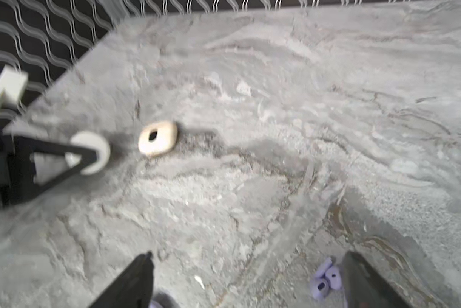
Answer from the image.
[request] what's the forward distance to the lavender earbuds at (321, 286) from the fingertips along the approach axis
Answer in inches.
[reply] 2.7
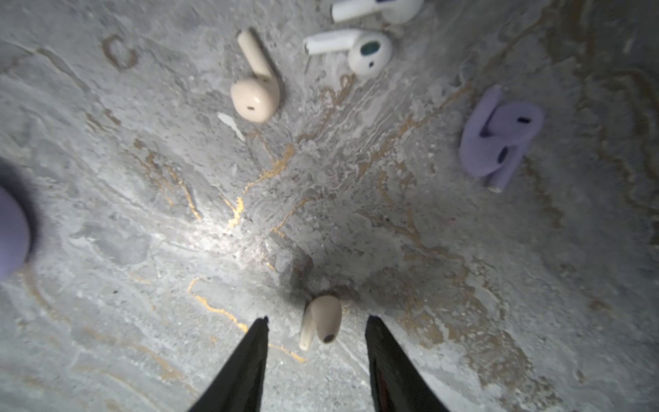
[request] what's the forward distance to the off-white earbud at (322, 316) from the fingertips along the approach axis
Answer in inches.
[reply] 0.3
